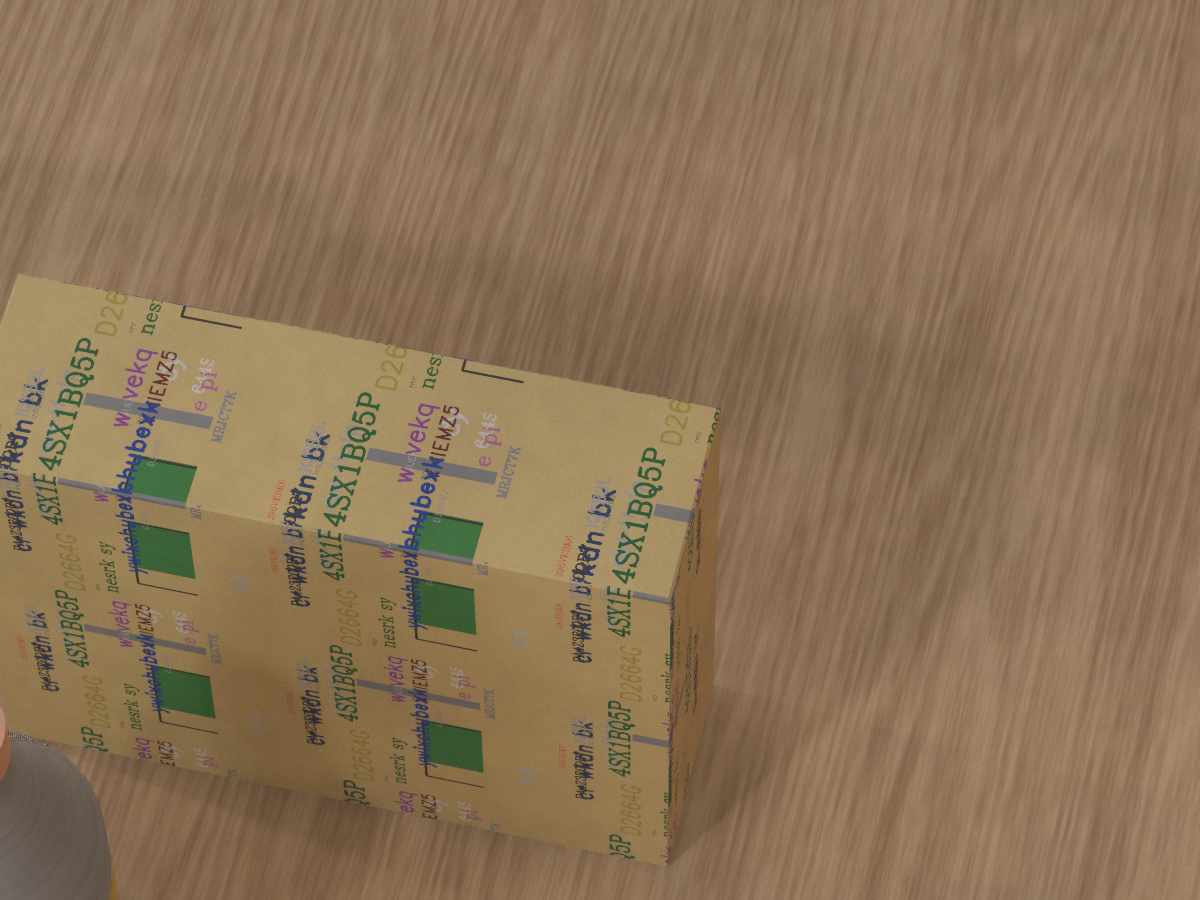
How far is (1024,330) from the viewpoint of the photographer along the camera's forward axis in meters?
1.611

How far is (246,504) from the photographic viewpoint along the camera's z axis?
54.96 inches

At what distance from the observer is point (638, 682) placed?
142.1 cm

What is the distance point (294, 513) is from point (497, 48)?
31.6 cm

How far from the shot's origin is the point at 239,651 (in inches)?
57.46

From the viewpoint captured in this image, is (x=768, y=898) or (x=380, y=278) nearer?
(x=768, y=898)

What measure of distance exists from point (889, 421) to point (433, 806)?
19.6 cm

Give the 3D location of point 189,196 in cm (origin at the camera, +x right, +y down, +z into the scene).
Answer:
(-13.1, -8.1, 163.9)

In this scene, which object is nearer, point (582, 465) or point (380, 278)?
point (582, 465)

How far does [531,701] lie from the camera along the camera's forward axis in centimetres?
144.5

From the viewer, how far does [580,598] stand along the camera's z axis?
138.9 cm

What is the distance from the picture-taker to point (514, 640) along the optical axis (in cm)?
141.7

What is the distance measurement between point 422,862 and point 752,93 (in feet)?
0.970

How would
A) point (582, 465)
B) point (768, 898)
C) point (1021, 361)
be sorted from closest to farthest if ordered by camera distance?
point (582, 465) → point (768, 898) → point (1021, 361)

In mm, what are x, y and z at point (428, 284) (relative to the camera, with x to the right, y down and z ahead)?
(-54, -52, 1621)

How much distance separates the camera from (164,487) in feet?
4.590

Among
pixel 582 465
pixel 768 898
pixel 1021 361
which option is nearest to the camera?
pixel 582 465

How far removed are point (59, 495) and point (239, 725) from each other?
0.397 ft

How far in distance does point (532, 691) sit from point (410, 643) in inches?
1.47

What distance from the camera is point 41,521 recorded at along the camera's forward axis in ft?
4.666

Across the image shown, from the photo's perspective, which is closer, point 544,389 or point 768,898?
point 544,389

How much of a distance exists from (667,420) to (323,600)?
108 millimetres

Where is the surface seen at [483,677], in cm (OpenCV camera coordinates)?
(-3.3, 6.4, 143.9)
